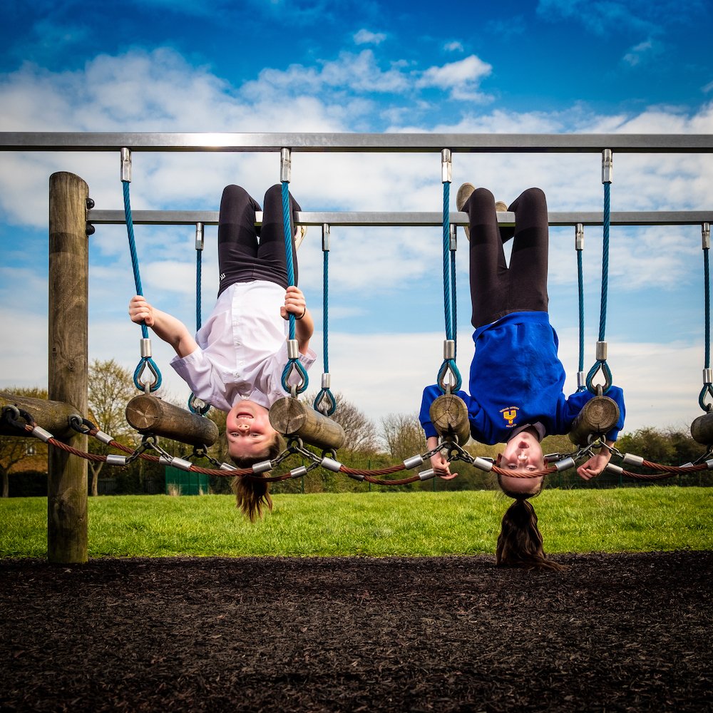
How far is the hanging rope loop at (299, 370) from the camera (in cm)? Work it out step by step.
Edge pixels: (295, 340), (294, 397)
Real size ≈ 31.9 cm
Size in pixels = √((295 - 294)² + (397 - 340)²) = 57 px
Focal length ≈ 720 px
Depth = focal length × real size / size in pixels = 720 × 31.9 / 57 = 402.9 cm
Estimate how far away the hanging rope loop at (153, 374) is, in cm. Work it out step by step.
Edge pixels: (147, 357), (147, 392)
Real size ≈ 21.7 cm
Size in pixels = 392 - 357 = 35 px
Depth = focal length × real size / size in pixels = 720 × 21.7 / 35 = 446.4 cm
